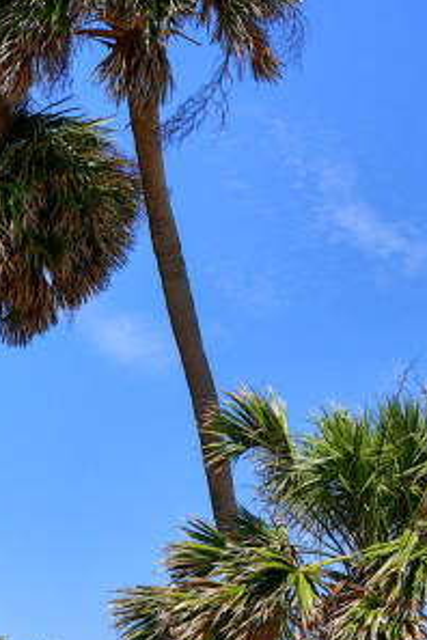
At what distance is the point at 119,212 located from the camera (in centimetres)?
1356

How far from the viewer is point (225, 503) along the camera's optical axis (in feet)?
39.9

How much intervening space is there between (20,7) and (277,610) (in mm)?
6761

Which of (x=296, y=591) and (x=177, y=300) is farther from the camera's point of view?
(x=177, y=300)

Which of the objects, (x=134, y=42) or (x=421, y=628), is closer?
(x=421, y=628)

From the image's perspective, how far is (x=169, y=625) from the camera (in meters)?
10.7

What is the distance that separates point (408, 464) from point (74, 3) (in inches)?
237

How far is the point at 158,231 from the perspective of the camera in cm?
1311

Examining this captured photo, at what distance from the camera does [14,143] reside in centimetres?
1248

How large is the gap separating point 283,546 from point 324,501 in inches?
24.1

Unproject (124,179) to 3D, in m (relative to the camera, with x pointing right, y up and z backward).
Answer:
(-1.02, 1.59, -13.41)

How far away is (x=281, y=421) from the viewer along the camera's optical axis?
11053mm

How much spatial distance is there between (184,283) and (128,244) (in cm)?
128

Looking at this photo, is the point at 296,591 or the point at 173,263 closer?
the point at 296,591

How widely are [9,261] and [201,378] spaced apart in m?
2.46

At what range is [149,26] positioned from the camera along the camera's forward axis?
40.2 ft

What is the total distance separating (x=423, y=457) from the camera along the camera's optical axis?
34.4ft

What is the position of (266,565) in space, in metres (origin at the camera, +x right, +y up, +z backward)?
(0.45, -2.10, -9.77)

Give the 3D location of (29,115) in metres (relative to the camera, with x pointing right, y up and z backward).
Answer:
(-1.98, 2.19, -12.75)

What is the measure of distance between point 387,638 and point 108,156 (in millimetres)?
6626

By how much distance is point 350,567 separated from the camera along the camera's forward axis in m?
10.2
